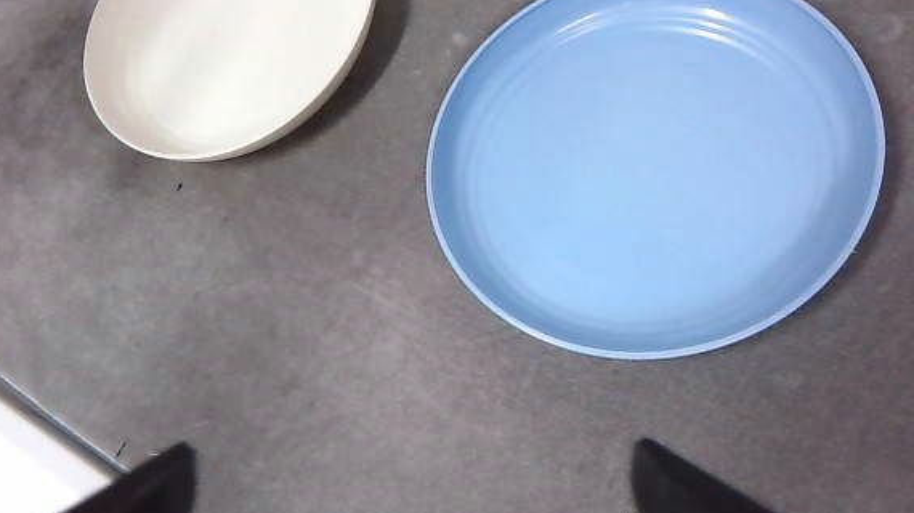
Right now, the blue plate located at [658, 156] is 10.8 in from the gripper tips.
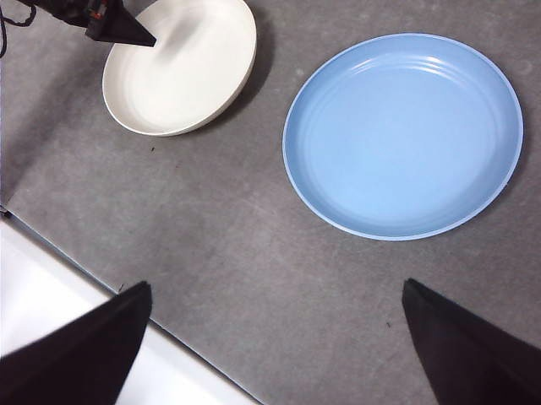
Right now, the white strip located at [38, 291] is 16.1 in from the gripper tips.
